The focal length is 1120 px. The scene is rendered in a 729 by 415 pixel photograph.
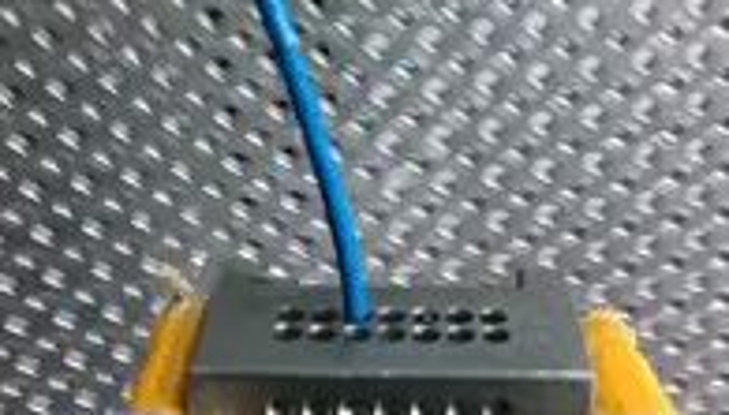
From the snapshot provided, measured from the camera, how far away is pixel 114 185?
0.44m

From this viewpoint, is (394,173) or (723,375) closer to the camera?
(394,173)

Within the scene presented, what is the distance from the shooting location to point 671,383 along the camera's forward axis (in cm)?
48.9

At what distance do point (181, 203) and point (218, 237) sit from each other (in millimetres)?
21

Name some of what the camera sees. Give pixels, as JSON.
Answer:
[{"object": "connector", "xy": [386, 368]}]

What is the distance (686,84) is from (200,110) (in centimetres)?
18.6

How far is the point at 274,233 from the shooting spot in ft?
1.49

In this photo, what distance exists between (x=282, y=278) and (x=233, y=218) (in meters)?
0.03

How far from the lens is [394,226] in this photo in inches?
17.86

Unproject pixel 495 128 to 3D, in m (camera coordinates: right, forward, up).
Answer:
(0.051, 0.439, 0.031)

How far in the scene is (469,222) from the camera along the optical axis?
451mm

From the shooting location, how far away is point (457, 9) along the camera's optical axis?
41.7 centimetres

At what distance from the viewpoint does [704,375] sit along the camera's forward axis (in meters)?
0.48

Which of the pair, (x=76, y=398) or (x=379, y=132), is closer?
(x=379, y=132)

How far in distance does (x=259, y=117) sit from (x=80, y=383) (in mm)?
144

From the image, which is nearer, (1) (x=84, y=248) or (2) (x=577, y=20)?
(2) (x=577, y=20)

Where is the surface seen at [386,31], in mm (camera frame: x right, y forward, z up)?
(8, 417, 66)

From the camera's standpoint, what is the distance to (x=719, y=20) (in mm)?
417
